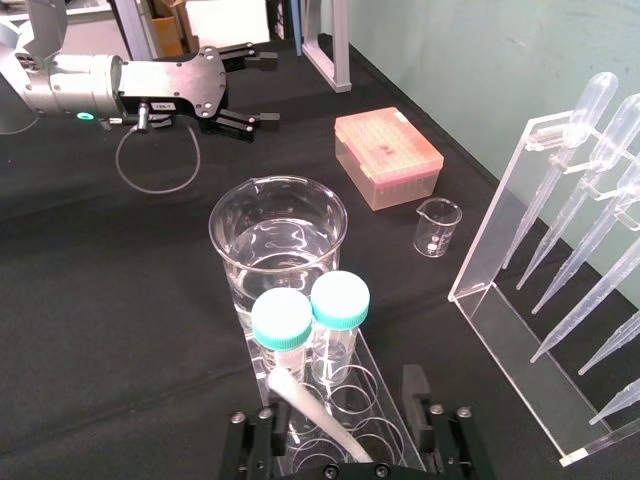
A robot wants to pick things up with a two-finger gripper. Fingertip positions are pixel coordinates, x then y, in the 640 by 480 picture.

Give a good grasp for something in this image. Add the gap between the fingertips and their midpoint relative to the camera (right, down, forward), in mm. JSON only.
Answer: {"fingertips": [[403, 223], [464, 241]], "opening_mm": 63, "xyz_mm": [112, -15, 402]}

